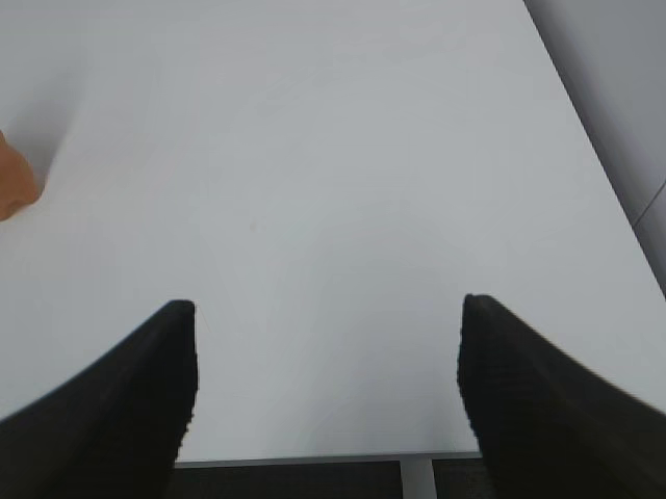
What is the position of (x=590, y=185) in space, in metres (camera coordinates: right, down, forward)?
(0.230, -0.041, 0.464)

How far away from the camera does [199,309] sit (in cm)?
39.2

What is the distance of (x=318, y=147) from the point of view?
0.494 meters

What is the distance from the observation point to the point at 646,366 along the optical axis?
36.6 centimetres

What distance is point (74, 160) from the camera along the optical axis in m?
0.484

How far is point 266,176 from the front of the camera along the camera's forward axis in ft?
1.547

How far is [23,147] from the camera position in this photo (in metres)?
0.494

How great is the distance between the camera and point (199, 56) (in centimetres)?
57.8

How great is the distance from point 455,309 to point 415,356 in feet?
0.165

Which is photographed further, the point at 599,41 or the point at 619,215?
the point at 599,41

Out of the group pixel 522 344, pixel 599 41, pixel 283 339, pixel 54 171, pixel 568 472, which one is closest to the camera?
pixel 568 472

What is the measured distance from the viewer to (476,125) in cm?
51.1

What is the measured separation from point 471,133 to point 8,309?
42.8cm

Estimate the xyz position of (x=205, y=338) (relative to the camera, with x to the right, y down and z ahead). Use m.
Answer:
(-0.096, 0.080, 0.379)

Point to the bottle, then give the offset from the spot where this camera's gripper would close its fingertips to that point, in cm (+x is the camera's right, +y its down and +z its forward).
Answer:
(13,181), offset (-26.1, -6.5, 29.8)

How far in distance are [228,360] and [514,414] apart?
304 millimetres

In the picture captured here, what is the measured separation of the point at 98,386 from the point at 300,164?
40.7 cm

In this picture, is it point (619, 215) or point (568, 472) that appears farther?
point (619, 215)
